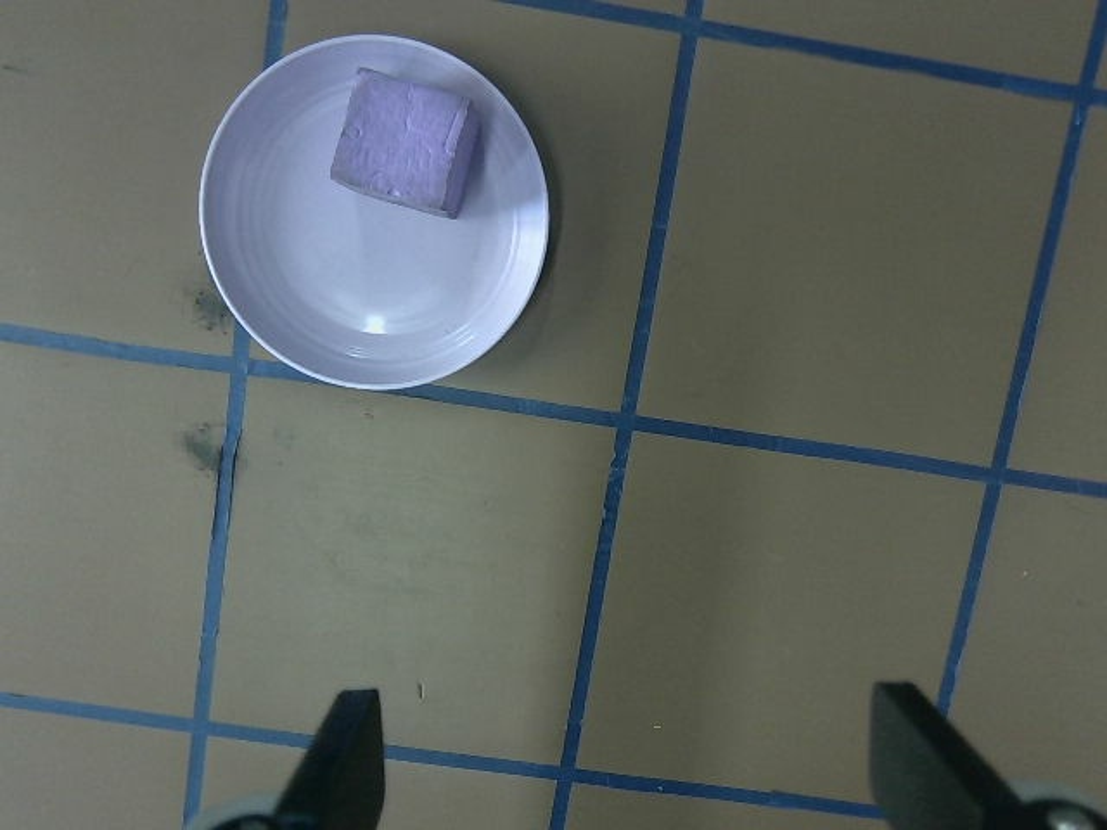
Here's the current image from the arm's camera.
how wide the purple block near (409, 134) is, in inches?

About 2.7 inches across.

